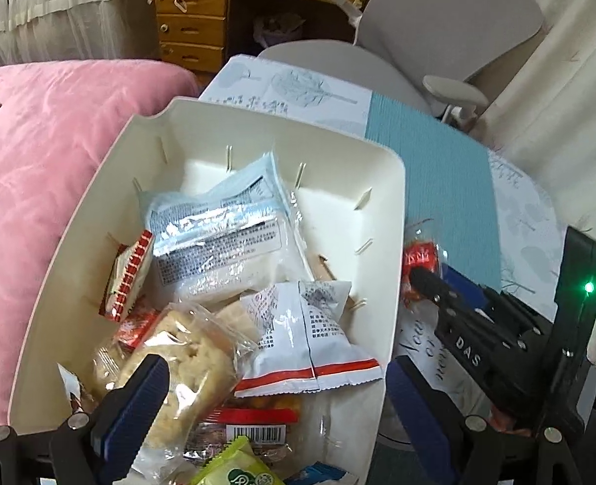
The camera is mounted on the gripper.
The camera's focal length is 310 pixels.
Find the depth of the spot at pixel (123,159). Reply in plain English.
Approximately 0.233 metres.
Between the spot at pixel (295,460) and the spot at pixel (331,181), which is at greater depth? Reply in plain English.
The more distant is the spot at pixel (331,181).
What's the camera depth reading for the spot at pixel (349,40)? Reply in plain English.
It's about 1.336 metres away.
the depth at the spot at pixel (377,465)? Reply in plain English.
0.225 metres from the camera.
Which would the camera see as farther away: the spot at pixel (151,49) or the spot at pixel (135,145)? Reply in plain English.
The spot at pixel (151,49) is deeper.
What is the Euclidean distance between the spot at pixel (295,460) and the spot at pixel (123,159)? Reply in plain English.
~0.289 metres
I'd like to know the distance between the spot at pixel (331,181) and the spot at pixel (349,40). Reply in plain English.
The distance is about 1.451 metres.
